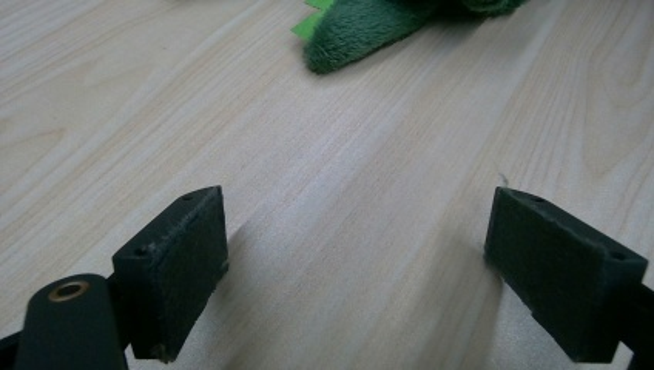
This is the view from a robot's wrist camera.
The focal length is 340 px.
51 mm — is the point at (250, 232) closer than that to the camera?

Nope.

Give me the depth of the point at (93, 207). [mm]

111 mm or so.

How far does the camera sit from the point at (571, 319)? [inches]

Roughly 2.5 in from the viewpoint.

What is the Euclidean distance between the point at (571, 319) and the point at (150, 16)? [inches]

Straight line: 7.6 in.

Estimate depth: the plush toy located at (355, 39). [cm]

Depth: 13.4 cm.

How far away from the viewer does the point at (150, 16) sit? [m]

It's roughly 0.157 m from the lens.

